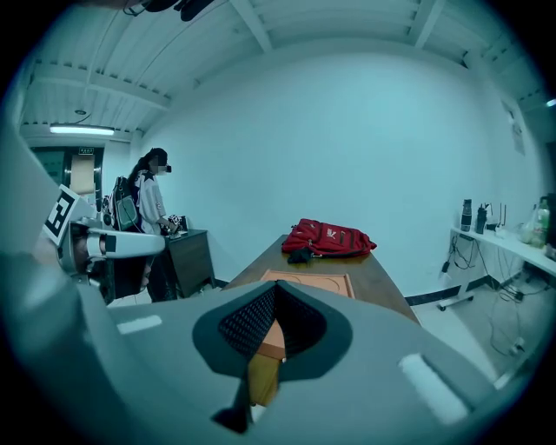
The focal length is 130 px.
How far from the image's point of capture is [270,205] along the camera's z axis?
1096mm

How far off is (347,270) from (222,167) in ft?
4.281

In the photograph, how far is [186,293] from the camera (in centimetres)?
109.7

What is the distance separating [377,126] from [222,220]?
5.230 feet

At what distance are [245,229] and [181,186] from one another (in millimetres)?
1089

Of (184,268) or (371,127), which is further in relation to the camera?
(184,268)

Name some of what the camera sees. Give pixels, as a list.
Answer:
- orange box [275, 337]
- person [149, 222]

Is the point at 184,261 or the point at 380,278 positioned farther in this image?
the point at 184,261

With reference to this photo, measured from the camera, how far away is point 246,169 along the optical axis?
110.3cm

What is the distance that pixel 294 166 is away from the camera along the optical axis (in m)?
0.977

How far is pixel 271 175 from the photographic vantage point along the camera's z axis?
104.6cm

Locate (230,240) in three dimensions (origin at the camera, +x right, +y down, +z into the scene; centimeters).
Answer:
(-50.0, 19.9, 130.4)

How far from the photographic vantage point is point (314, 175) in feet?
3.093

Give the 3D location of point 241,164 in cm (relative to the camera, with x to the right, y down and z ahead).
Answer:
(-33.5, -50.8, 110.9)

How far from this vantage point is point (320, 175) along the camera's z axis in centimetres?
92.9

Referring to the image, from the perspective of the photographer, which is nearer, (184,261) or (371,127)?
(371,127)

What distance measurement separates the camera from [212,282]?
4.754ft

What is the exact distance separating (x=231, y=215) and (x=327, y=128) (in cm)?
112.9
